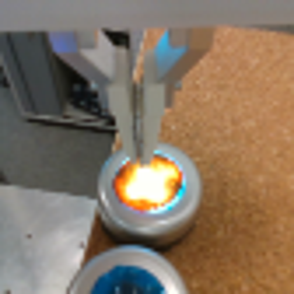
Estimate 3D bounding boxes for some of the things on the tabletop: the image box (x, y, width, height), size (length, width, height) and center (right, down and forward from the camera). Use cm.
1. round silver container: [98, 144, 105, 104], [6.5, 5.9, 4.1], [0.1, 3.6, 24.3] cm

